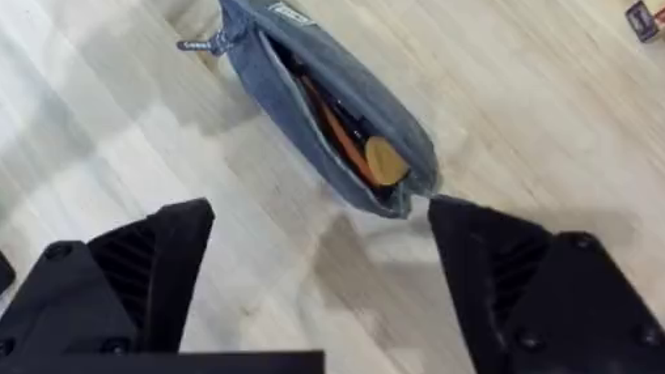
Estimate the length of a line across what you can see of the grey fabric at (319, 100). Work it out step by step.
Real span ≈ 21.7 cm
Edges: (222, 10), (420, 194)
Span in the image = √((420 - 222)² + (194 - 10)²) = 270 px
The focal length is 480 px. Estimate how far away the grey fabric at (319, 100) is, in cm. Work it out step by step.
Depth = focal length × real span / span in the image = 480 × 21.7 / 270 = 38.6 cm
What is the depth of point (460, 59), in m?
0.416
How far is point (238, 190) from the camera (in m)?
0.448
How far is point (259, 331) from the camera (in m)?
0.436
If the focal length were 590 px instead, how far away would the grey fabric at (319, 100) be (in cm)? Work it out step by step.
Depth = focal length × real span / span in the image = 590 × 21.7 / 270 = 47.4 cm
